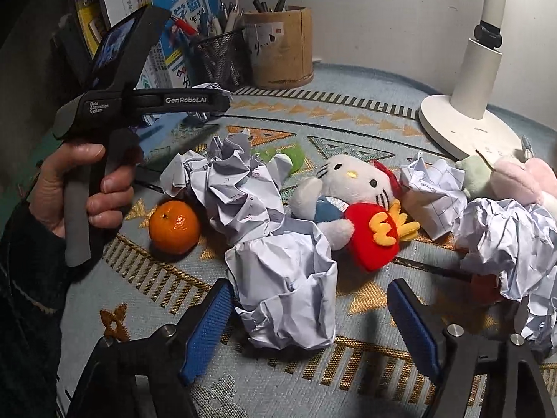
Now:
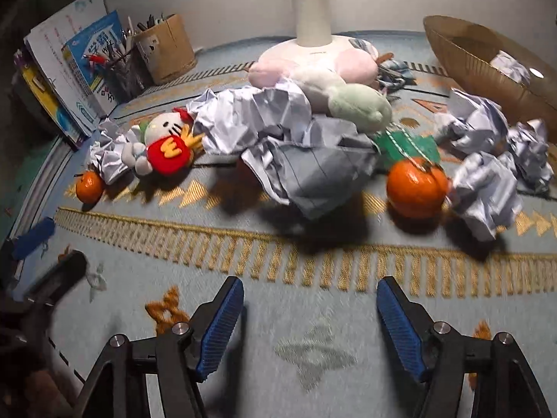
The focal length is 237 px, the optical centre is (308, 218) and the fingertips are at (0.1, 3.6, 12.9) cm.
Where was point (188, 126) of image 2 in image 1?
[398, 202]
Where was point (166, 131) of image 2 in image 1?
[371, 194]
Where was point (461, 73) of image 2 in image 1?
out of view
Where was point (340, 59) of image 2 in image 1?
[537, 173]
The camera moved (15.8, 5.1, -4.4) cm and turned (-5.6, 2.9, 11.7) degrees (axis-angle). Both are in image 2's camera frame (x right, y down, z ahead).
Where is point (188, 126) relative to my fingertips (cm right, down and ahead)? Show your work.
Same point in image 1: (398, 202)
Lens distortion: too large to triangulate
Depth by eye ≈ 19.0 cm
Right of the camera ≈ -11.3 cm
Down from the camera ≈ -8.7 cm
From the fingertips = (right, down, depth) - fingertips = (-11.3, -8.7, 19.0) - (0.1, 3.6, 12.9) = (-11.4, -12.3, 6.1) cm
Would the fingertips close on that exact spot? no
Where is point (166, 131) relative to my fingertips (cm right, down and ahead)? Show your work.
Same point in image 1: (371, 194)
Lens distortion: too large to triangulate
Depth by eye ≈ 17.9 cm
Right of the camera ≈ -13.1 cm
Down from the camera ≈ -8.0 cm
From the fingertips = (right, down, depth) - fingertips = (-13.1, -8.0, 17.9) - (0.1, 3.6, 12.9) = (-13.2, -11.6, 5.0) cm
Would the fingertips close on that exact spot? no
